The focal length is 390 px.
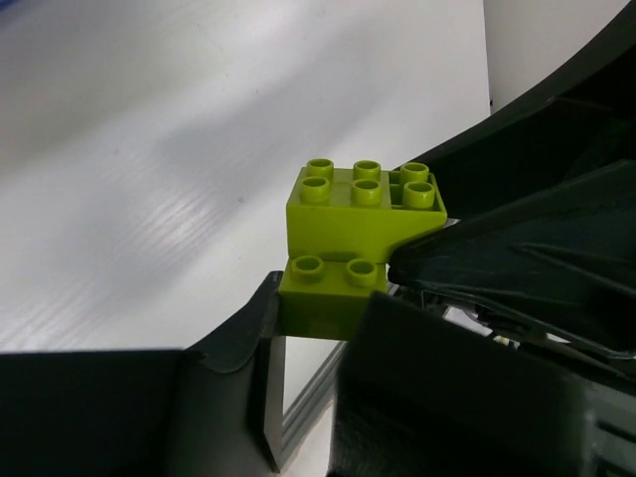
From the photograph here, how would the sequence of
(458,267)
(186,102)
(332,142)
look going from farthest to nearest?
1. (332,142)
2. (186,102)
3. (458,267)

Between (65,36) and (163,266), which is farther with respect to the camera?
(163,266)

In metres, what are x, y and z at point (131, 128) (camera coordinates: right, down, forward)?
(-0.100, -0.061, 0.208)

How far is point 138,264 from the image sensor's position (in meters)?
0.226

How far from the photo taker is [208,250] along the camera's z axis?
260 millimetres

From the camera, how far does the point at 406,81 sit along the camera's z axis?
0.389 metres

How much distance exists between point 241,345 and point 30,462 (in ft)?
0.166

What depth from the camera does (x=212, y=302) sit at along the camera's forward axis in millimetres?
270

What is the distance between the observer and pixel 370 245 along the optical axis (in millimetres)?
123

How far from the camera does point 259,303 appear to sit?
4.30 inches

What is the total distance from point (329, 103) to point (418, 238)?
225 millimetres

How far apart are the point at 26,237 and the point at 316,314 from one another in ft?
0.507

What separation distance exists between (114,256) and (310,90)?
0.182 metres

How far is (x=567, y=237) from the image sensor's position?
0.105 m

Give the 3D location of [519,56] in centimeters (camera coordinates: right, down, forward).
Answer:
(29.0, -26.8, 55.7)

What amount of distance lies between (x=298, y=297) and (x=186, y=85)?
16.9cm

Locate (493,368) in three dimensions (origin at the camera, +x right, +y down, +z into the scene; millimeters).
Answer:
(17, 12, 37)

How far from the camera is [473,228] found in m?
0.110

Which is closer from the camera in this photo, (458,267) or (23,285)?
(458,267)

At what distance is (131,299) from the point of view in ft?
0.746

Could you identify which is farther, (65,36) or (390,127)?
(390,127)

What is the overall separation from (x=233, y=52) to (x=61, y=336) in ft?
0.627

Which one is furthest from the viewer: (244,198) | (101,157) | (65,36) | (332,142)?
(332,142)
